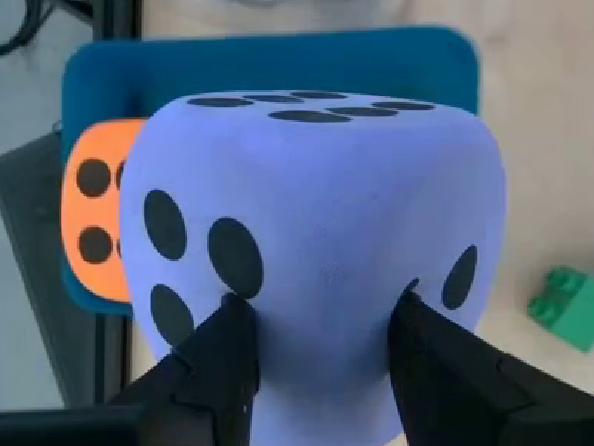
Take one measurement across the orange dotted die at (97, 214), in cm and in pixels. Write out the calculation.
True size ≈ 7.5 cm
Endpoints: (91, 292), (105, 122)
Size in the image = sqrt((105 - 91)^2 + (292 - 122)^2) = 171 px
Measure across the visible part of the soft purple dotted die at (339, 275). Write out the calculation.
True size ≈ 9.5 cm
Endpoints: (126, 275), (492, 275)
Size in the image = 492 - 126 = 366 px
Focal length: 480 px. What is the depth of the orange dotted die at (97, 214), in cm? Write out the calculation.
Depth = focal length * true size / size in the image = 480 * 7.5 / 171 = 21.1 cm
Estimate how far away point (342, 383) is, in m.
0.092
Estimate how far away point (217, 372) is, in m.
0.069
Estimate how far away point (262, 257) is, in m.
0.089
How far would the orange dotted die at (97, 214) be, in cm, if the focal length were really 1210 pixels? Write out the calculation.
Depth = focal length * true size / size in the image = 1210 * 7.5 / 171 = 53.1 cm
